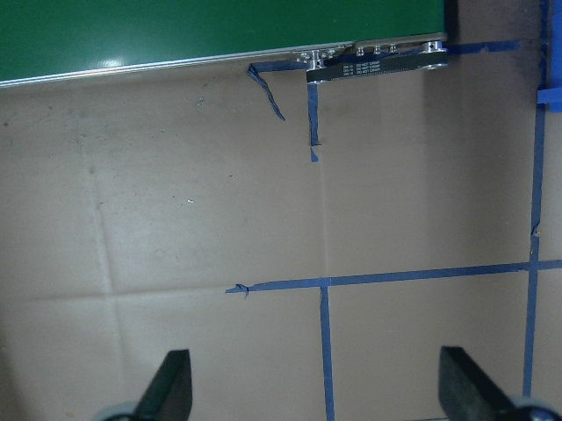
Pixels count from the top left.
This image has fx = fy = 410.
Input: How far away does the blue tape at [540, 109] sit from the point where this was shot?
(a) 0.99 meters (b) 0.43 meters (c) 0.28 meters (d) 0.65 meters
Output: (b)
